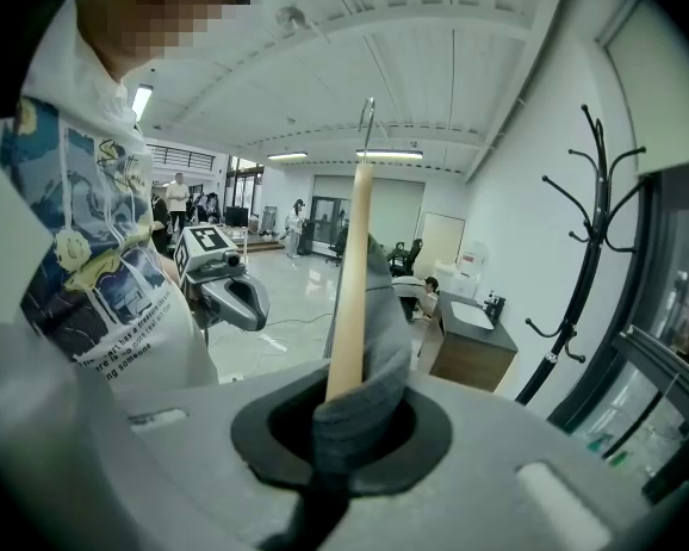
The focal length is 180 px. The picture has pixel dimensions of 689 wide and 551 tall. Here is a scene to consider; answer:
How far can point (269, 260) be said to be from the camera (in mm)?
4267

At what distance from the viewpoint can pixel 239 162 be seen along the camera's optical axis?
197.31 inches

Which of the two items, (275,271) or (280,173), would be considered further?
(280,173)

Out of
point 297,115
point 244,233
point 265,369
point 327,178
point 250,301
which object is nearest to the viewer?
point 250,301

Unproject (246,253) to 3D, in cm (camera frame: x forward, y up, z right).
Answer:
(431.8, 55.5, -254.4)

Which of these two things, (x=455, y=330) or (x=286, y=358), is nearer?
(x=455, y=330)

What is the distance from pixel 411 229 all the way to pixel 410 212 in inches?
17.11

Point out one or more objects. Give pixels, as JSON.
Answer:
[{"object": "garment", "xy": [367, 381]}]

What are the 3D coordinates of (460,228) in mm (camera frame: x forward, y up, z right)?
(3678, 1088, 2716)

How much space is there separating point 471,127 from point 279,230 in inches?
223.73

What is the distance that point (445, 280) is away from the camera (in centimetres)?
246.8

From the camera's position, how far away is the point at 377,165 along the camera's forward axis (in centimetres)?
430.6

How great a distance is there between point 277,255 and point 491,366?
4990 mm

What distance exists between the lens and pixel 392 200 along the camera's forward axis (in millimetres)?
4428

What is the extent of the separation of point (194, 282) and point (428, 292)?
2.66 metres

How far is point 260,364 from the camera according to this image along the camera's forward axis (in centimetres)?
139.1

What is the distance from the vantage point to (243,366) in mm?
1318

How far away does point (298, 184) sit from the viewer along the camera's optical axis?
5262mm
